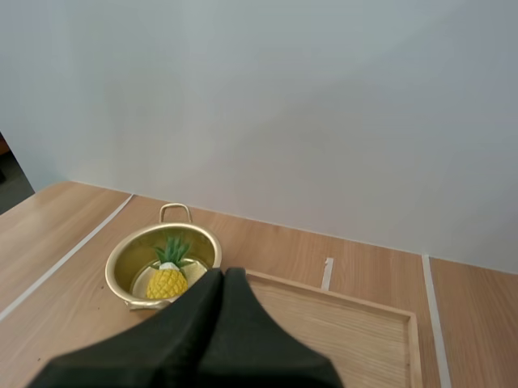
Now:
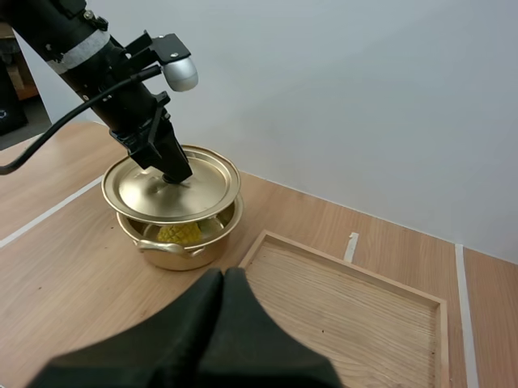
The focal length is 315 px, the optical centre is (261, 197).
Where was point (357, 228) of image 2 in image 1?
[331, 253]
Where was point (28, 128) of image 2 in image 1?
[7, 184]
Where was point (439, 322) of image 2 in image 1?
[411, 334]
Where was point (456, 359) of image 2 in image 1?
[430, 366]
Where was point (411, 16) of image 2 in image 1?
[344, 70]
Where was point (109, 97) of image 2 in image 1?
moved
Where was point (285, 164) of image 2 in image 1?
[258, 202]
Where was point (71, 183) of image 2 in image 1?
[59, 248]
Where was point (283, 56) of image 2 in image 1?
[241, 111]
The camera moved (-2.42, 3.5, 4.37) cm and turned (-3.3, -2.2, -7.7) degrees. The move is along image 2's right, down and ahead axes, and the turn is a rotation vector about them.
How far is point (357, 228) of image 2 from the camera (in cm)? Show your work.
Match in image 1: (331, 253)
Lens distortion: small
Corrected for the turn = (331, 253) rotated by (3.3, 2.2, 7.7) degrees = (336, 245)
Shift in x = 336 - 357 = -21 px
Pixels from centre = 336 - 261 = 75 px
Depth = (focal length * move right - pixels from centre * move ahead) / shift = (315 * (-2.42) - 75 * 4.37) / (-21) = (-762.3 - 327.75) / (-21) = -1090.05 / (-21) = 51.9 cm
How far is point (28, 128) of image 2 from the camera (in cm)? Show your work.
Match in image 1: (7, 184)
Lens distortion: small
Corrected for the turn = (7, 184) rotated by (3.3, 2.2, 7.7) degrees = (30, 134)
Shift in y = 134 - 128 = 6 px, too small to triangulate
Depth by eye ≈ 215.7 cm
